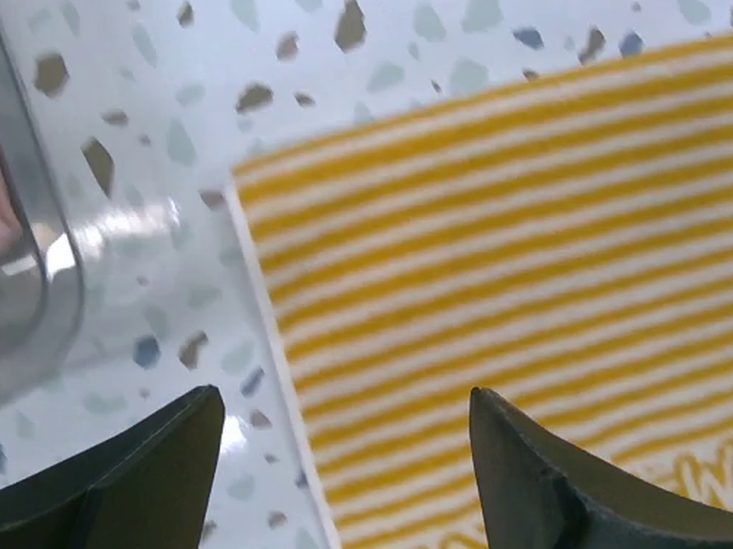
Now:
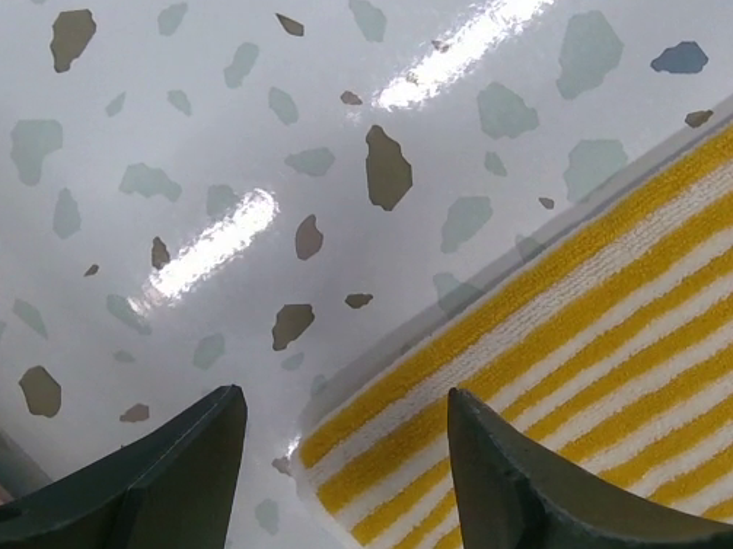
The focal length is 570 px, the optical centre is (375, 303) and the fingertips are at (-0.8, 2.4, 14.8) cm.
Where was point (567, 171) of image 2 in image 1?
[453, 73]
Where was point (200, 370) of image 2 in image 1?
[179, 105]
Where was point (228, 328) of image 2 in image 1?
[210, 84]
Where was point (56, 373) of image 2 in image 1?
[69, 65]
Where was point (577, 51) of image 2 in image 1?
[476, 8]
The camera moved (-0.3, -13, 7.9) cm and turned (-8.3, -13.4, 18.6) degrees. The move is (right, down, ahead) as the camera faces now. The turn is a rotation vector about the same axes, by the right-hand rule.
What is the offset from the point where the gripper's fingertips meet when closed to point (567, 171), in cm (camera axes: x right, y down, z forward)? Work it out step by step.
In image 1: (453, 73)
Lens distortion: small
Without the rotation = (453, 73) rotated by (8.3, 13.4, -18.6) degrees = (501, -81)
Disparity in y = -81 - 171 = -252 px
Pixels from centre = -81 - 303 = -384 px
Depth = (focal length * move down - pixels from centre * move ahead) / disparity = (570 * (-13) - (-384) * 7.9) / (-252) = (-7410 - (-3033.6)) / (-252) = -4376.4 / (-252) = 17.4 cm
Right of the camera = (x - centre x) * depth / focal length = (567 - 375) * 17.4 / 570 = 5.9 cm
Down from the camera = (y - centre y) * depth / focal length = (171 - 303) * 17.4 / 570 = -4.0 cm
From the fingertips = (right, down, depth) - fingertips = (5.9, -4.0, 17.4) - (-0.8, 2.4, 14.8) = (6.7, -6.4, 2.6) cm
Between the fingers? no
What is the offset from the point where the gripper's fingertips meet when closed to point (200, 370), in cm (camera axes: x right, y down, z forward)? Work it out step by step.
In image 1: (179, 105)
Lens distortion: small
Without the rotation = (179, 105) rotated by (8.3, 13.4, -18.6) degrees = (247, 77)
Disparity in y = 77 - 370 = -293 px
Pixels from centre = 77 - 303 = -226 px
Depth = (focal length * move down - pixels from centre * move ahead) / disparity = (570 * (-13) - (-226) * 7.9) / (-293) = (-7410 - (-1785.4)) / (-293) = -5624.6 / (-293) = 19.2 cm
Right of the camera = (x - centre x) * depth / focal length = (200 - 375) * 19.2 / 570 = -5.9 cm
Down from the camera = (y - centre y) * depth / focal length = (370 - 303) * 19.2 / 570 = 2.3 cm
From the fingertips = (right, down, depth) - fingertips = (-5.9, 2.3, 19.2) - (-0.8, 2.4, 14.8) = (-5.1, -0.1, 4.4) cm
Between the fingers? no
